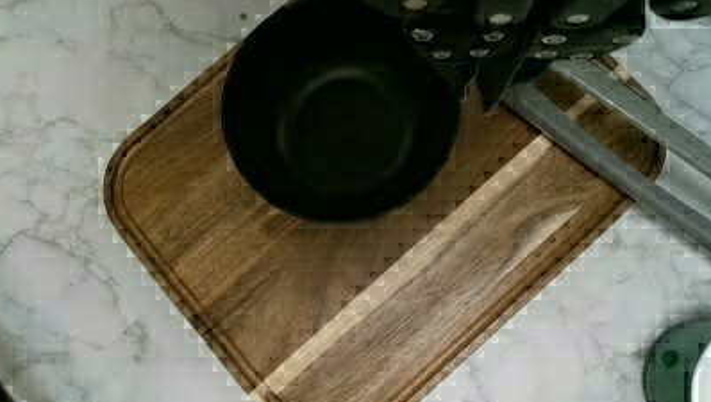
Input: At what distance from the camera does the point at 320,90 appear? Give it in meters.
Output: 0.453m.
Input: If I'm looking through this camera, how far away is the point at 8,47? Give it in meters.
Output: The point at 8,47 sits about 0.501m away.
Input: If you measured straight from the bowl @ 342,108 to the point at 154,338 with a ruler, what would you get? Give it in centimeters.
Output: Roughly 24.1cm.
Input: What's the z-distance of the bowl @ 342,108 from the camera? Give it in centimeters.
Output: Close to 45.0cm.
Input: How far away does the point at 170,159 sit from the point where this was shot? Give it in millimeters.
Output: About 460mm from the camera.
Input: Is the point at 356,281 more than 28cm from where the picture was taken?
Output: yes
